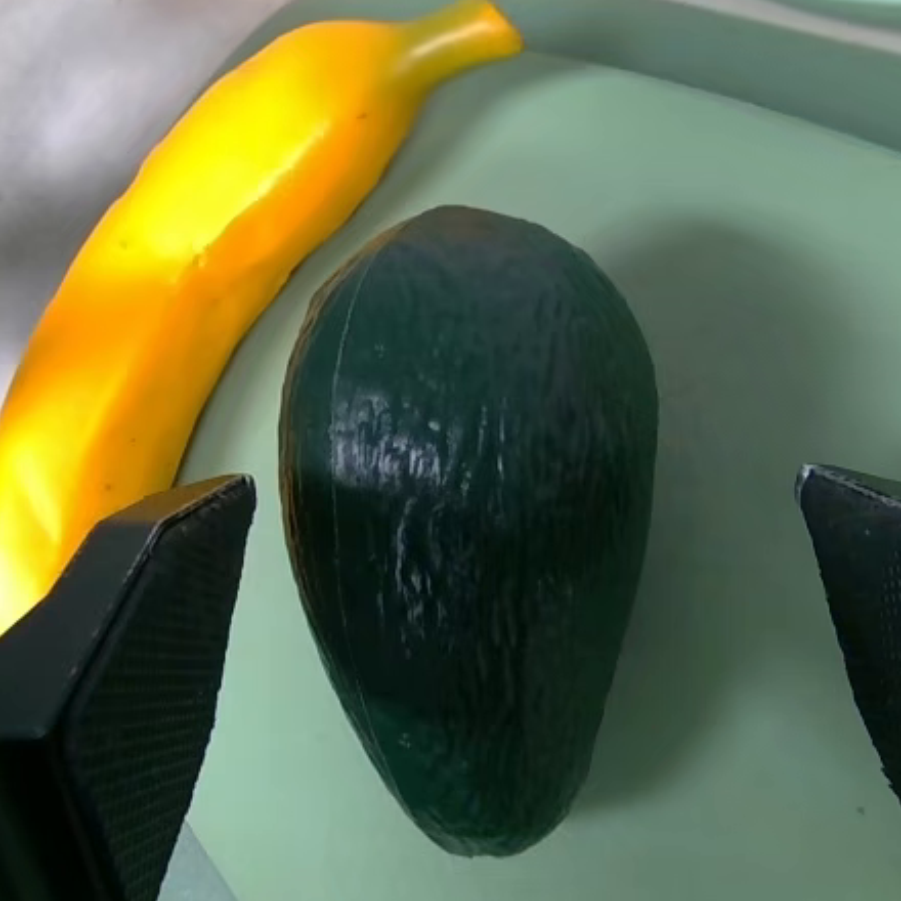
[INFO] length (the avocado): 0.083 m.
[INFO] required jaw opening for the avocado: 0.047 m.
